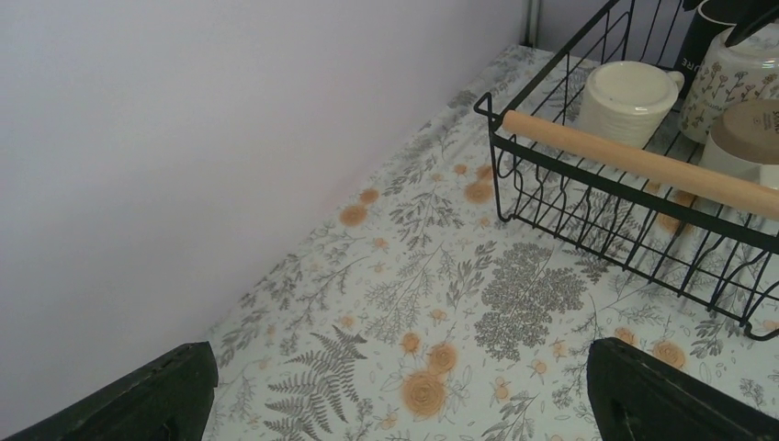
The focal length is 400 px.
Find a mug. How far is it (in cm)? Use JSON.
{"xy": [631, 91], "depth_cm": 47.5}
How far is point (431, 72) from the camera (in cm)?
63.4
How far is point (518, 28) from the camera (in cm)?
78.7
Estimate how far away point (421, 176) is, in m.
0.602
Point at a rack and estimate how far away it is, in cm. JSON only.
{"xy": [699, 247], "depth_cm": 42.7}
